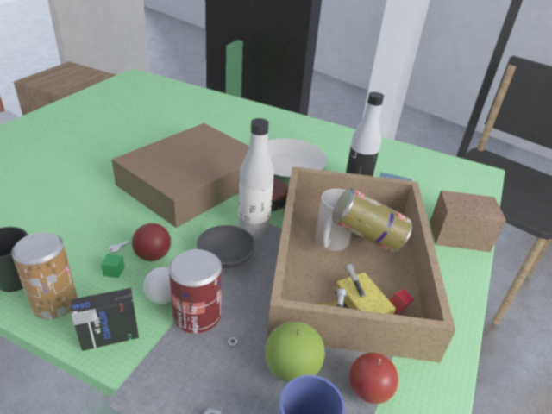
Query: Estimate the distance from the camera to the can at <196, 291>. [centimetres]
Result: 63.2
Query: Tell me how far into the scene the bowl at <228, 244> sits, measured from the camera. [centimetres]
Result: 85.2
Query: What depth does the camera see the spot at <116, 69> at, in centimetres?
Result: 267.7
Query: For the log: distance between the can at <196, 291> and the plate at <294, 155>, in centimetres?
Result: 57.8
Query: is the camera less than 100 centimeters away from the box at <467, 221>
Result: yes
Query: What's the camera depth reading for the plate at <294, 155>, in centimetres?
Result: 113.3
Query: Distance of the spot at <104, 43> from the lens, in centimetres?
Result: 253.7
